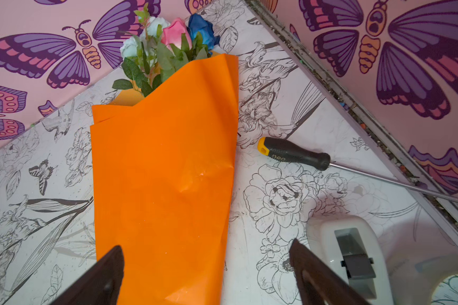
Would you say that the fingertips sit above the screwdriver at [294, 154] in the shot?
No.
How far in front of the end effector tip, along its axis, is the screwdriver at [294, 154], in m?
About 0.162 metres.
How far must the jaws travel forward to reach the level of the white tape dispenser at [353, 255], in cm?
Approx. 5.7 centimetres.
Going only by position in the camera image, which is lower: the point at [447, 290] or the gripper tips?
The point at [447, 290] is lower in the camera image.
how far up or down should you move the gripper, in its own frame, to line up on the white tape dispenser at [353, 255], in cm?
It's 8.2 centimetres down in the gripper's frame.
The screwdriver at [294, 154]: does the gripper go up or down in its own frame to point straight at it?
Move the gripper down.
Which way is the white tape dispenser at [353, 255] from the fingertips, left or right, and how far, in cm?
About 15.3 centimetres right.
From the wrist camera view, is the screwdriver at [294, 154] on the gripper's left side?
no
